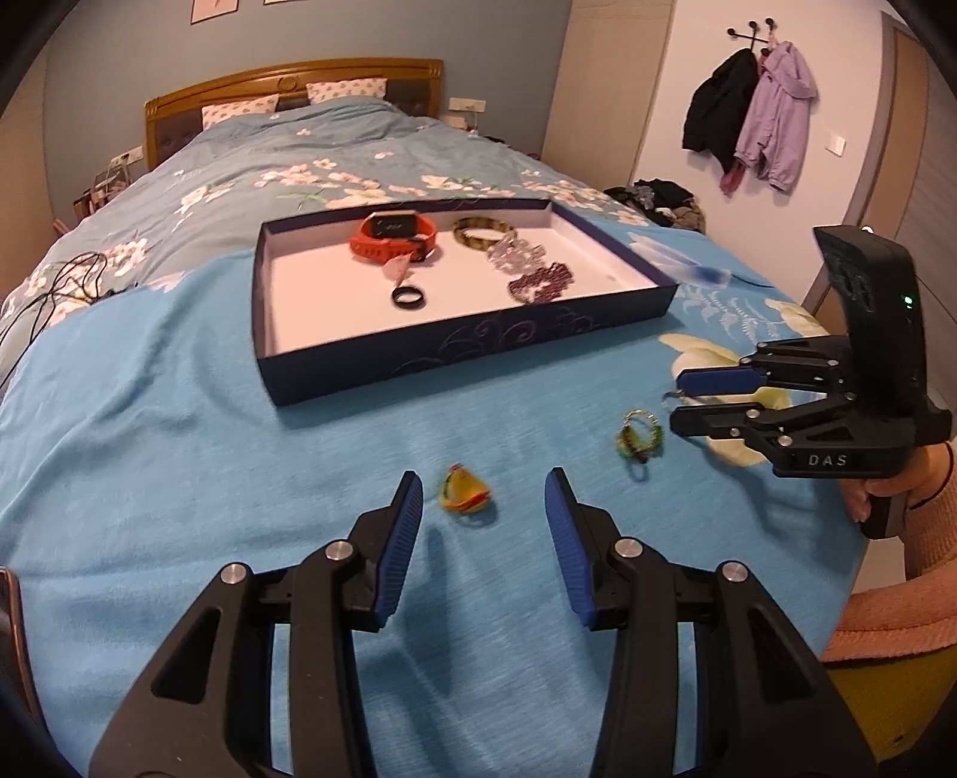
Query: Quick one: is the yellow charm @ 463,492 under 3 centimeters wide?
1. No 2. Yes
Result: 2
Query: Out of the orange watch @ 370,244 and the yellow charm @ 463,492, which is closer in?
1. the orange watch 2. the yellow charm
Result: 2
